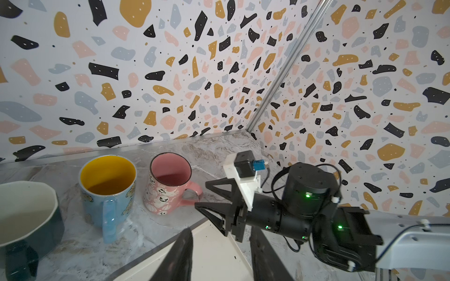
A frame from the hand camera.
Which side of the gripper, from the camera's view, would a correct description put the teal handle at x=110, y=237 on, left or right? left
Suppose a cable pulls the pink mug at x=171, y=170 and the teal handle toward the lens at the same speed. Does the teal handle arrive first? yes
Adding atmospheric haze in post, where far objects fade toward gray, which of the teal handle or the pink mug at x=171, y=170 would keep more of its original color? the teal handle
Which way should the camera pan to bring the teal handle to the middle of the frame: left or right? left
